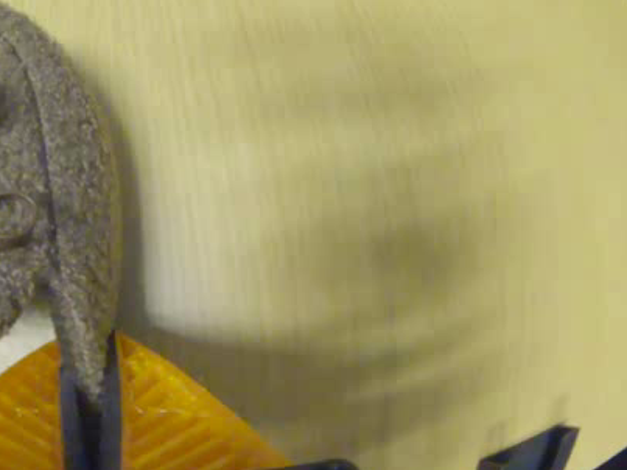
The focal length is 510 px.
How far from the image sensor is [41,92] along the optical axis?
0.402ft

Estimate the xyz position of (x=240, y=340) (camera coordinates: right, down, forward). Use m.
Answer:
(-0.026, 0.047, 0.195)

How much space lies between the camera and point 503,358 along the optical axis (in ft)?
0.732

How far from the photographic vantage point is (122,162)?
0.193 m

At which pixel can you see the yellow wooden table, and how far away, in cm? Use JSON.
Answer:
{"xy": [335, 83], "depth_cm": 22.0}

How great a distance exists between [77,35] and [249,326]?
0.165m

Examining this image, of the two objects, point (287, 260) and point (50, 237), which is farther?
point (287, 260)

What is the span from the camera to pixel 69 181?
122mm

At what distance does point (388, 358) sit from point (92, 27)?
212mm

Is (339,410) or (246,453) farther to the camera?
(339,410)

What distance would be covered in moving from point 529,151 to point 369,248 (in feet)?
0.345

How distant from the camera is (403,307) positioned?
0.698 feet

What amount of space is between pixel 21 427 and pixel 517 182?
227 millimetres

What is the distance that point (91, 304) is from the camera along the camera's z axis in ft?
0.398

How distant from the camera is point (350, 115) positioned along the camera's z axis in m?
0.219

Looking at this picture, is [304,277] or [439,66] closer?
[304,277]

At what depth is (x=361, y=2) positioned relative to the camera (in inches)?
9.13

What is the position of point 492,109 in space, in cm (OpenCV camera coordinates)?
(9.4, -6.3, 23.9)
